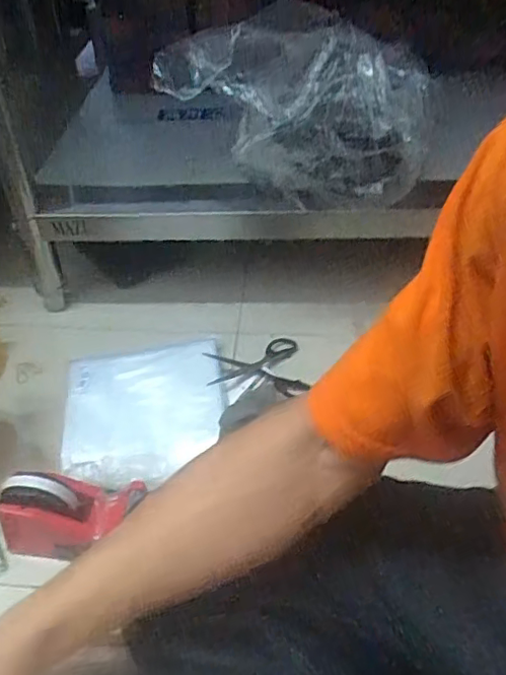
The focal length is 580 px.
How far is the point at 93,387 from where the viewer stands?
0.763 metres

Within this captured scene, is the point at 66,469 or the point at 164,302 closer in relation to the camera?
the point at 66,469

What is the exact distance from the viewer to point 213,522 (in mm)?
373

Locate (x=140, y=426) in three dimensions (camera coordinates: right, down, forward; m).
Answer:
(-0.138, 0.109, 0.719)

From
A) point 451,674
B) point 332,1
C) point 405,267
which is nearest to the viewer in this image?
point 451,674

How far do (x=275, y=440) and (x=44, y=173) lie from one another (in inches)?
24.68

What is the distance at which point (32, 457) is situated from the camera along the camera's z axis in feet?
2.286

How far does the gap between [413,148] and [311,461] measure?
47.0cm

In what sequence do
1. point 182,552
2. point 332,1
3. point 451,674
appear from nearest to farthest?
point 182,552 → point 451,674 → point 332,1

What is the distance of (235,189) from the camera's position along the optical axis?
759 millimetres

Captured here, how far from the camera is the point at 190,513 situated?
0.375m

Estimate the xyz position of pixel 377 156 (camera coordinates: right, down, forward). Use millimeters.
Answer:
(151, -219, 701)

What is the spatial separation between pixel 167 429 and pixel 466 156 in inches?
20.00

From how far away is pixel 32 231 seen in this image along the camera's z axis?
0.845 metres

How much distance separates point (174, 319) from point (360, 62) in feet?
1.508

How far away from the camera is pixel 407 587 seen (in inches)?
18.23

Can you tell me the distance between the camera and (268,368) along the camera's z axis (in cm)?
81.2

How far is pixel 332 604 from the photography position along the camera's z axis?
46.5 centimetres

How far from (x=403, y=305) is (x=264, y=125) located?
1.322ft

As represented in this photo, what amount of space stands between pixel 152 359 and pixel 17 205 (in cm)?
36.6

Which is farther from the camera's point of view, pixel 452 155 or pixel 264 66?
pixel 452 155

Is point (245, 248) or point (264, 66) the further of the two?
point (245, 248)

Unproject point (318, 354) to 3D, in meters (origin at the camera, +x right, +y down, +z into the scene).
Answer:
(0.093, 0.024, 0.832)
